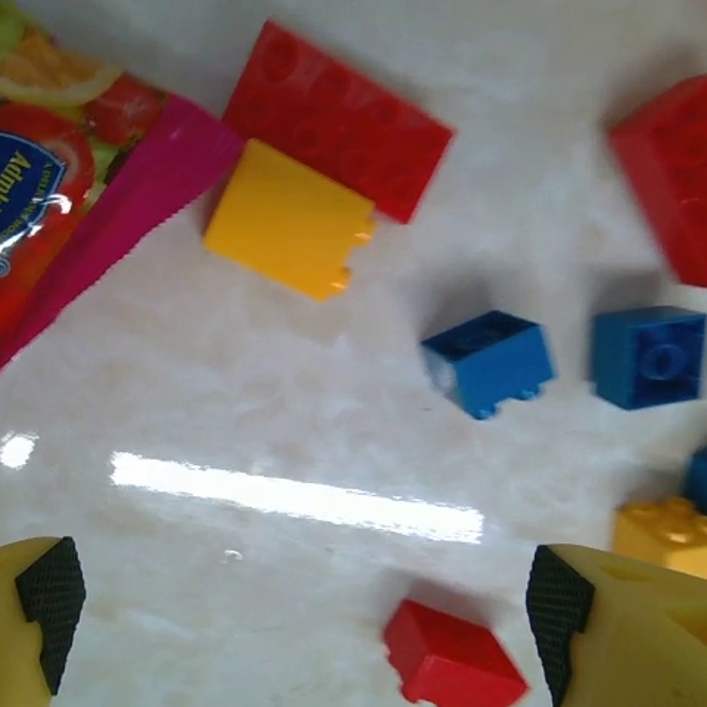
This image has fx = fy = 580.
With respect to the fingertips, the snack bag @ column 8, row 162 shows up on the left side of the frame.
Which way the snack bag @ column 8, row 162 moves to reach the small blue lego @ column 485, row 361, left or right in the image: right.
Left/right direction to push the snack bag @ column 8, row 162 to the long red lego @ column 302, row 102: right.
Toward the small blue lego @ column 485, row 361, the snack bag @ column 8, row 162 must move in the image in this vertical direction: down.
